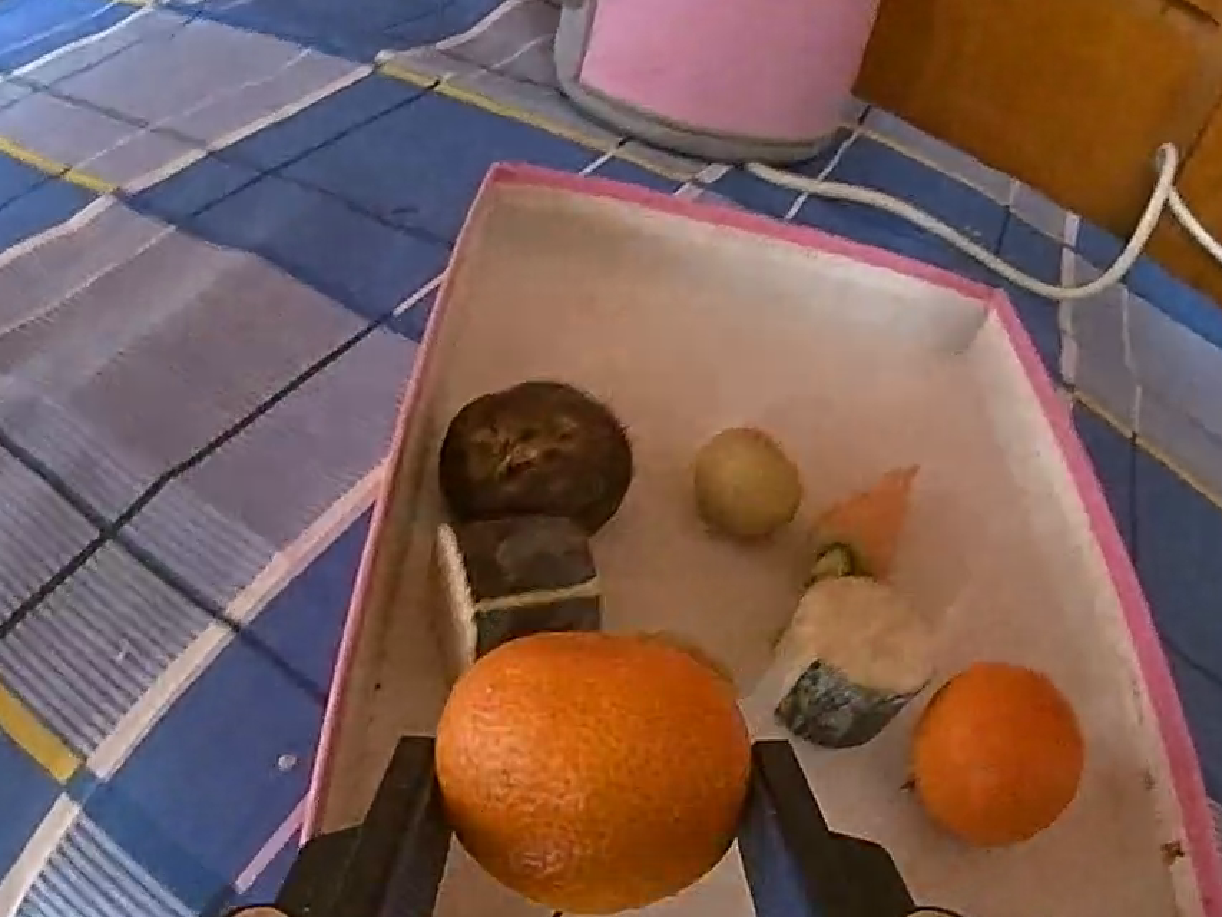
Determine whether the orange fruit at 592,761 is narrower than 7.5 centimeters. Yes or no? Yes.
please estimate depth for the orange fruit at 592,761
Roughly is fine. It's 0.10 meters away.
